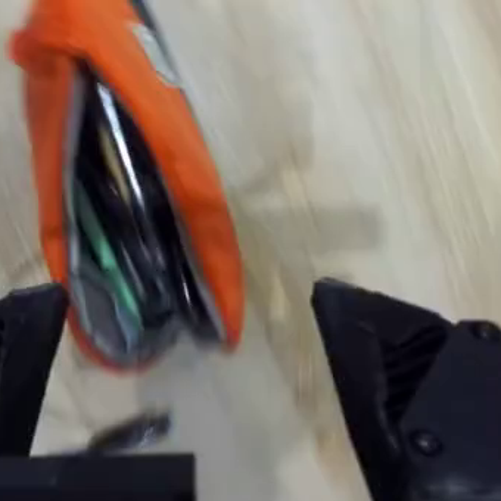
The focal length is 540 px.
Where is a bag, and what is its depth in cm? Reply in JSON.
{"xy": [136, 220], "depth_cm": 30.5}
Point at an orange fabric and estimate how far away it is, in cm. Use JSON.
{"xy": [77, 30], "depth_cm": 23.9}
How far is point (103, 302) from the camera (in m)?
0.300
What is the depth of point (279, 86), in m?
0.343
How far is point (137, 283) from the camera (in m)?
0.318
